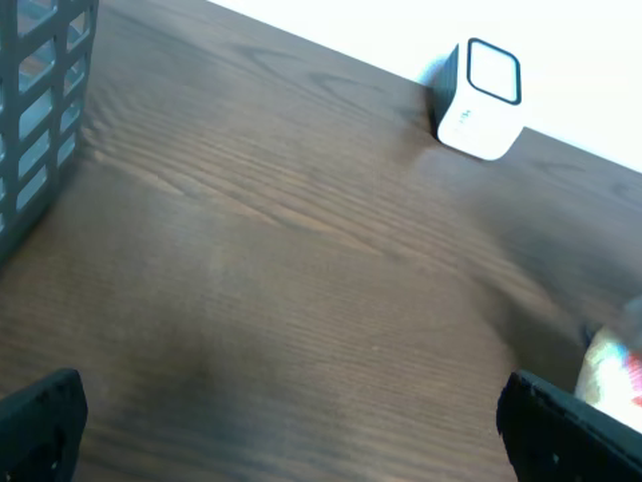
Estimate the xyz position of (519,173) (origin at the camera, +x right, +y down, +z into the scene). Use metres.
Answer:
(0.240, -0.082, 0.546)

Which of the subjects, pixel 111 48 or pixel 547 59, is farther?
pixel 547 59

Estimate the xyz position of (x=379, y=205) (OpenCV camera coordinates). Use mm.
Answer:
(50, -31, 387)

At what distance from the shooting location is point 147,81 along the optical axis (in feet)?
1.216

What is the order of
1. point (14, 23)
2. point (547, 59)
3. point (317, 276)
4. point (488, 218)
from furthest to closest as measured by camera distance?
point (547, 59), point (488, 218), point (317, 276), point (14, 23)

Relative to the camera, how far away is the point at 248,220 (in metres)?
0.311

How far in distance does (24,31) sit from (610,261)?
21.58 inches

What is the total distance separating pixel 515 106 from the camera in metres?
0.480

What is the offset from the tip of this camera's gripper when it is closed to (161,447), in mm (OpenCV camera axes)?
(-66, 62, 101)

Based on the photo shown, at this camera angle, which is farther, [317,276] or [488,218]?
[488,218]

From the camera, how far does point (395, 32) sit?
558 millimetres

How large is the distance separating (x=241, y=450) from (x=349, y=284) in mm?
138

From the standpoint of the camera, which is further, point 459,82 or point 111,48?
point 459,82

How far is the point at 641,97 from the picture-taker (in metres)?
0.638

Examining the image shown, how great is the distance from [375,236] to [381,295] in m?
0.059

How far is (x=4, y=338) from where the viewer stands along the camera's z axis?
0.196 metres

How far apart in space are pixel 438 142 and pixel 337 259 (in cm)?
26.0

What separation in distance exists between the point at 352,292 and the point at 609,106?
563 mm

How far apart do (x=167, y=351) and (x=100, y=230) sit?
88 mm

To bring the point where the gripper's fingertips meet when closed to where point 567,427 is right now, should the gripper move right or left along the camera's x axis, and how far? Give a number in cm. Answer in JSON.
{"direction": "right", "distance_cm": 5.0}

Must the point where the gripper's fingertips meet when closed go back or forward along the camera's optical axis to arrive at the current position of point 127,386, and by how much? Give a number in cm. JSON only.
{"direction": "forward", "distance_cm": 11.2}

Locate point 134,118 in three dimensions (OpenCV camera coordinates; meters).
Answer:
(-0.147, -0.097, 0.332)

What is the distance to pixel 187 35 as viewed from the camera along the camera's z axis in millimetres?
448

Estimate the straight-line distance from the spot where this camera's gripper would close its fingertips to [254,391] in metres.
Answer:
0.148

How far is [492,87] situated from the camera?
19.13 inches

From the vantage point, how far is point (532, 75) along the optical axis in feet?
1.992

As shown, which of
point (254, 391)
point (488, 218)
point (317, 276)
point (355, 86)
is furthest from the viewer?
point (355, 86)
